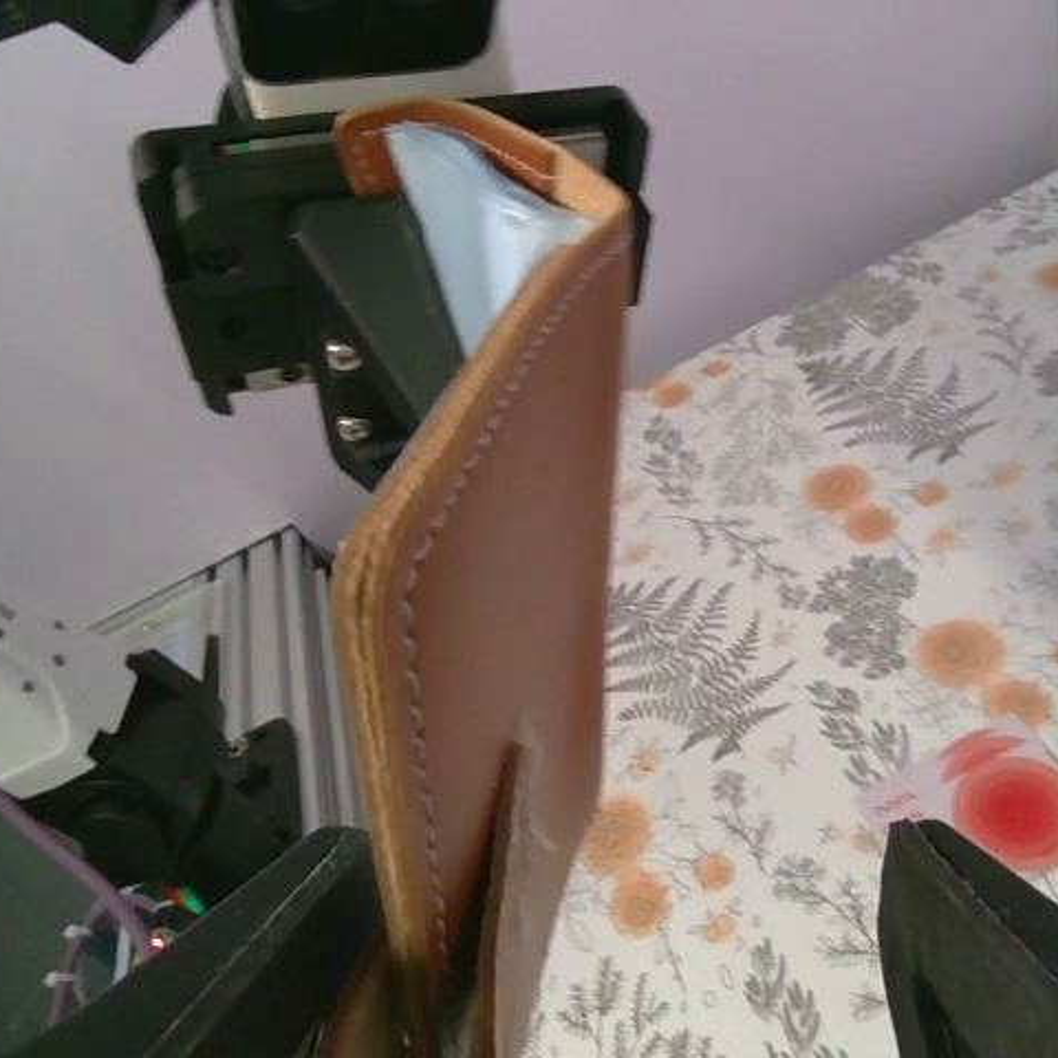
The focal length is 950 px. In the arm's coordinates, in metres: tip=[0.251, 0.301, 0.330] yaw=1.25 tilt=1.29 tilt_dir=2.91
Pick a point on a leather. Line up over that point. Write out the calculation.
Leather: at (499, 803)
Spot straight below the gripper: (642, 874)
Gap right in the image ≈ -0.012 m
Gap up in the image ≈ 0.005 m
Image right, in the arm's axes = (cos(yaw), sin(yaw)) = (cos(1.25), sin(1.25)) = (0.315, 0.949)
Image up, in the arm's axes = (-sin(yaw), cos(yaw)) = (-0.949, 0.315)
Move = gap right * image right + gap up * image up = -0.012 * (0.315, 0.949) + 0.005 * (-0.949, 0.315) = (-0.009, -0.010) m
Target = tip + move = (0.251, 0.301) + (-0.009, -0.010) = (0.242, 0.291) m
Length of the move = sqrt((-0.009)^2 + (-0.010)^2) = 0.013 m
Lined up before moving (within 0.02 m)? 0.013 < 0.02, so yes
